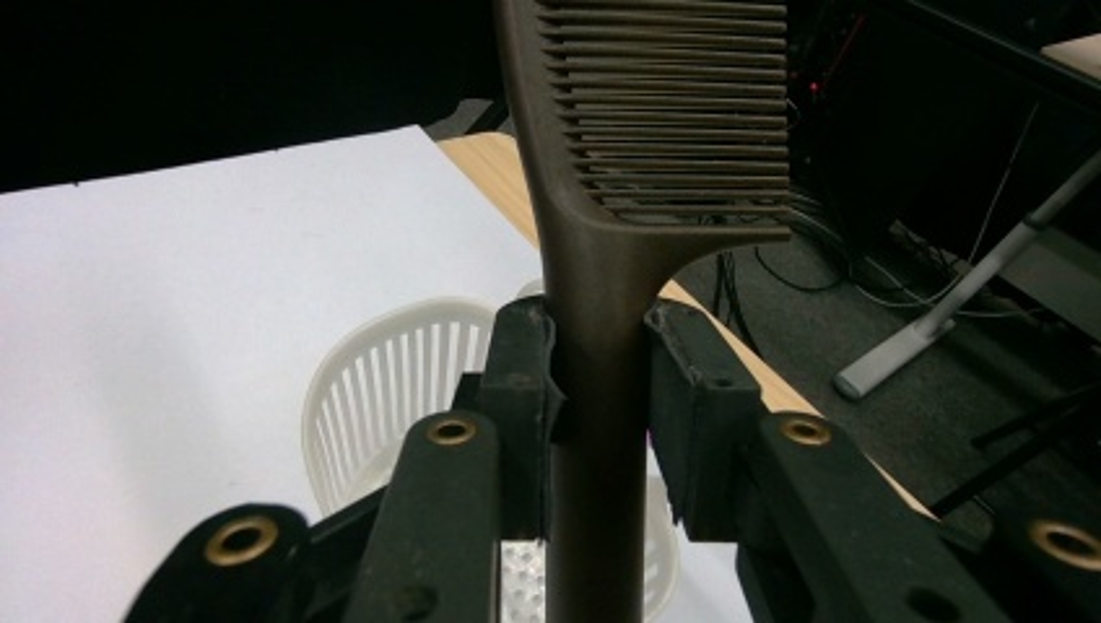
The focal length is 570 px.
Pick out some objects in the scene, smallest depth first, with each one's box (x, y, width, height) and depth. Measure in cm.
white plastic basket: [301, 296, 377, 327], 23.6 cm
black cable: [719, 252, 42, 104], 145.2 cm

